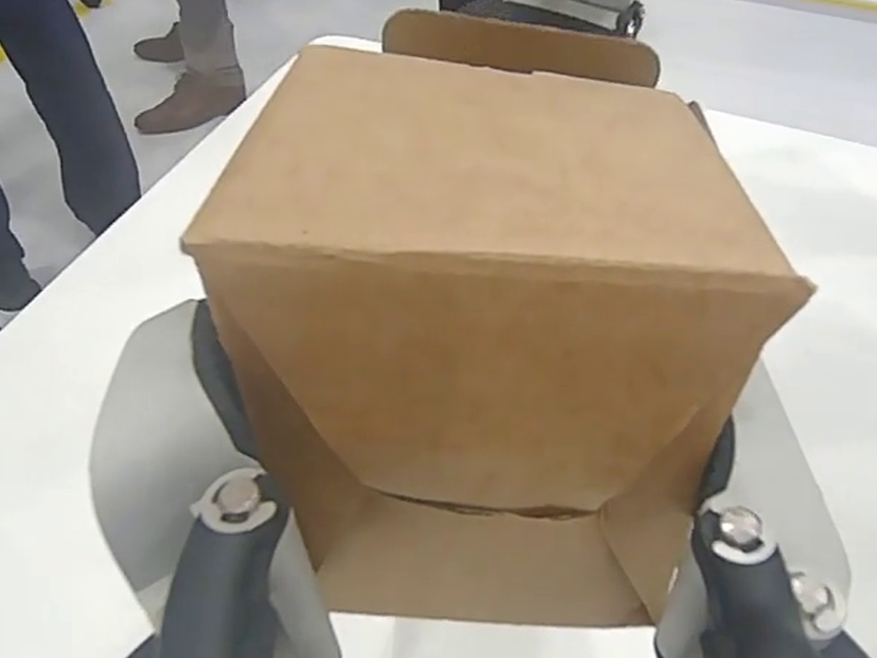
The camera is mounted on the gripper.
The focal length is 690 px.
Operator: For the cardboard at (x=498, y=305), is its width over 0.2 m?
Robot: no
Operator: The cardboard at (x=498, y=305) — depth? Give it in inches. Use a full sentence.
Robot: From the viewpoint of this photo, the cardboard at (x=498, y=305) is 3.4 in away.
